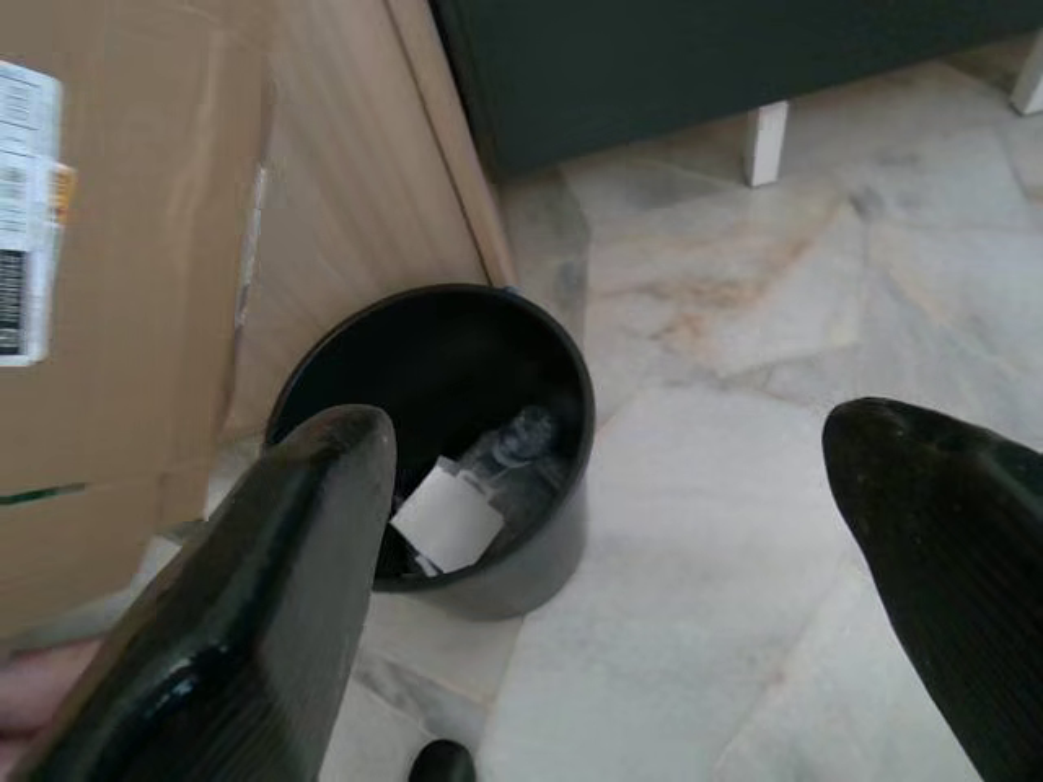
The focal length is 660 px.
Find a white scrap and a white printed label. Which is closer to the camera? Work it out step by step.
White scrap: pixel (445, 512), depth: about 70.8 cm
White printed label: pixel (25, 210), depth: about 21.9 cm
Comparison: 21.9 < 70.8
Closer to the camera: white printed label
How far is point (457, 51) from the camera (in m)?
0.62
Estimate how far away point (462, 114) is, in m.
0.54
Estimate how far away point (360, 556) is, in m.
0.09
